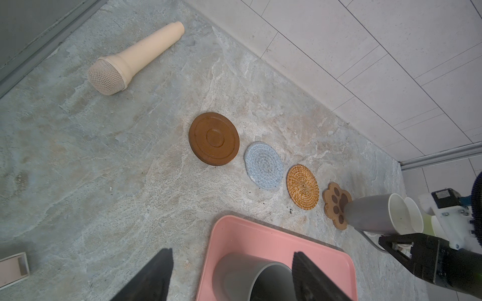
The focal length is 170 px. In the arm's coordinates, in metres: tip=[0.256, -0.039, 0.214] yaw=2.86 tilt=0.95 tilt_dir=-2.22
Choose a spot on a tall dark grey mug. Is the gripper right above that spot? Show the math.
Tall dark grey mug: at (250, 276)
Going straight down, the gripper lands at: (174, 240)
Offset right in the image ≈ 0.074 m
Offset up in the image ≈ -0.034 m
Image right, in the arm's axes = (cos(yaw), sin(yaw)) = (cos(2.86), sin(2.86)) = (-0.961, 0.278)
Image up, in the arm's axes = (-sin(yaw), cos(yaw)) = (-0.278, -0.961)
Move = offset right × image right + offset up × image up = 0.074 × (-0.961, 0.278) + (-0.034) × (-0.278, -0.961) = (-0.062, 0.053) m
New position = tip + move = (0.256, -0.039) + (-0.062, 0.053) = (0.194, 0.014) m
Length of the move = √((-0.062)² + 0.053²) = 0.082 m
Lined up (within 0.02 m)? 0.082 ≥ 0.02, so no
